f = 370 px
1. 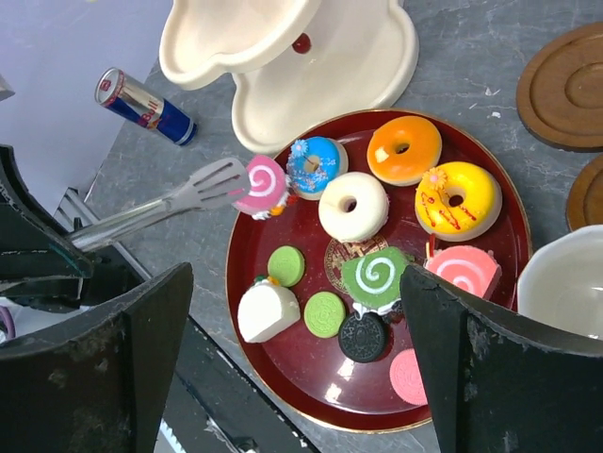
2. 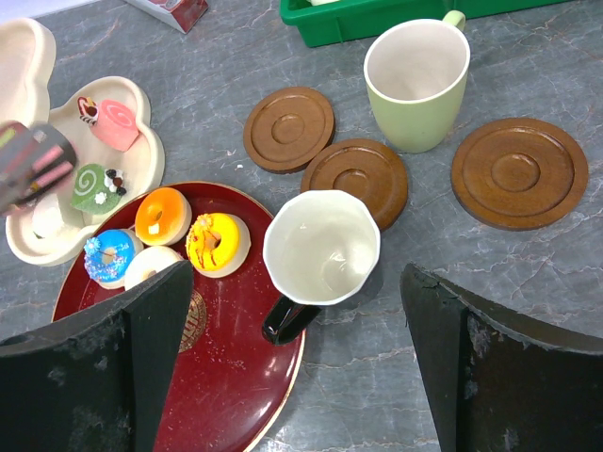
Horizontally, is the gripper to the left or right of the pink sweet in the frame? right
